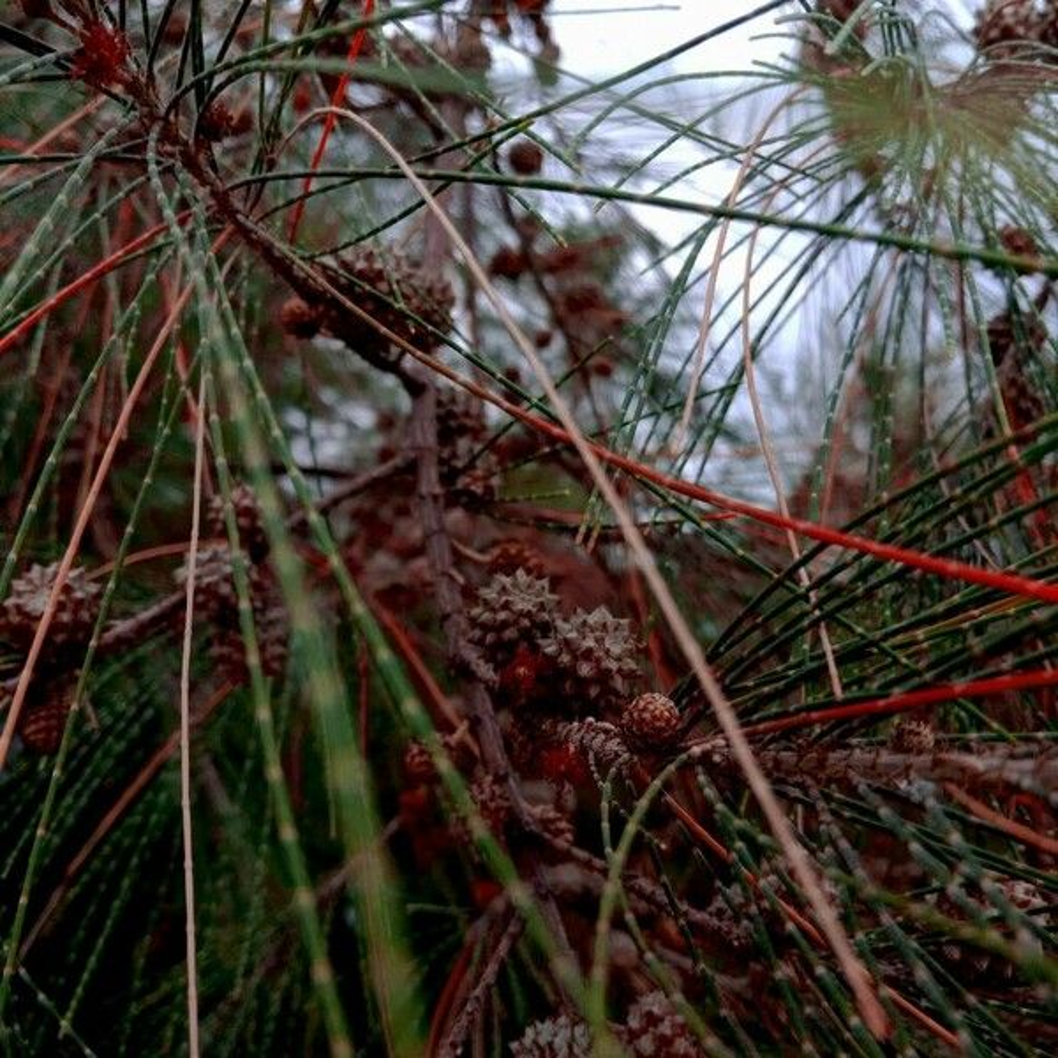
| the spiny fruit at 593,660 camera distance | 21 cm |
